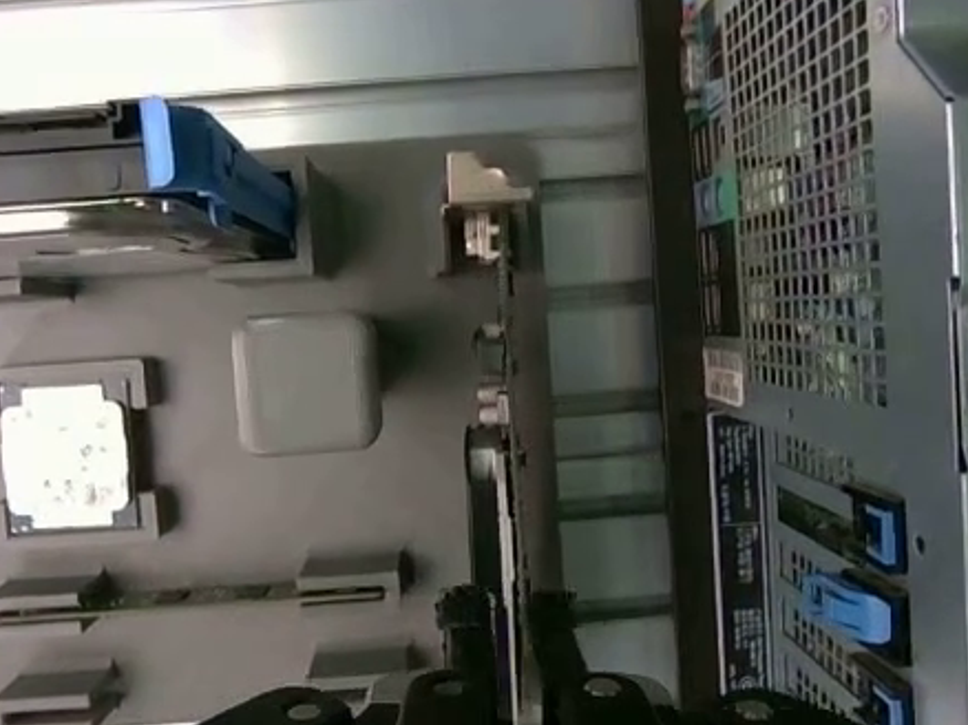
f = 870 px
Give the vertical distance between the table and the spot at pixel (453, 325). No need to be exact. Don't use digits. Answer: zero millimetres
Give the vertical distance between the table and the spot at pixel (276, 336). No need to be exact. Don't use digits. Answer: one hundred forty-one millimetres
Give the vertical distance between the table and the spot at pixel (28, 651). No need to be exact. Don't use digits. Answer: zero millimetres
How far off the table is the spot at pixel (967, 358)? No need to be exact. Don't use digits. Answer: one hundred sixty-two millimetres
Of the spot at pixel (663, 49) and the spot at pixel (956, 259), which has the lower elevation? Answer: the spot at pixel (663, 49)
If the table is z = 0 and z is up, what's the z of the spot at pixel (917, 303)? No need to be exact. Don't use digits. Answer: one hundred fifty-one millimetres
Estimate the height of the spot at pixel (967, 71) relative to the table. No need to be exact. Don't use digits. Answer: one hundred fifty-nine millimetres
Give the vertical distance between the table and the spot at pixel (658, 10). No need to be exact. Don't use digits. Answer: sixteen millimetres
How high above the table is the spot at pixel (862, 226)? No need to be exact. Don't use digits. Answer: one hundred thirty millimetres
